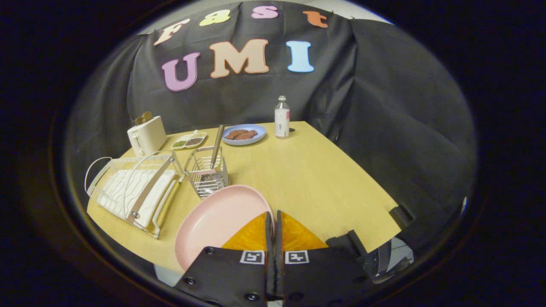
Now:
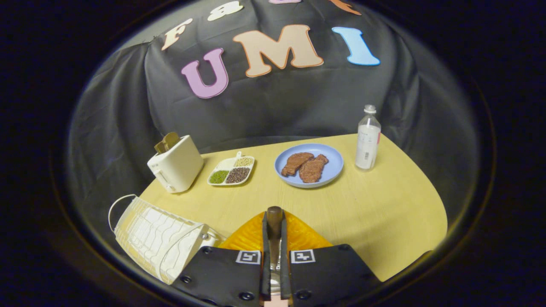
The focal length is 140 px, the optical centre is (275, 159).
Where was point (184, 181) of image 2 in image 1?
[153, 148]
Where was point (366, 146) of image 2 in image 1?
[279, 120]
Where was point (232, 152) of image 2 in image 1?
[190, 131]
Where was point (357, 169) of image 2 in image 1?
[276, 137]
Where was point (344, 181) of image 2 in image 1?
[266, 143]
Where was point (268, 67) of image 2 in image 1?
[227, 71]
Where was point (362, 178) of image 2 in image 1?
[278, 142]
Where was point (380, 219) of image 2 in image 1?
[286, 159]
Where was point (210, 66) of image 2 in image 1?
[185, 65]
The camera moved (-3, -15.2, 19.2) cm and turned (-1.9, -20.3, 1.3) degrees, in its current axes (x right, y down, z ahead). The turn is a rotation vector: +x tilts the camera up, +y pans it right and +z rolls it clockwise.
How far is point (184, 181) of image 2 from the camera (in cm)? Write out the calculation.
Match in image 1: (153, 148)
Lens distortion: too large to triangulate
Estimated depth ≈ 41.8 cm
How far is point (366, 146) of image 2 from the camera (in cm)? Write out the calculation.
Match in image 1: (279, 120)
Lens distortion: too large to triangulate
Estimated depth ≈ 29.3 cm
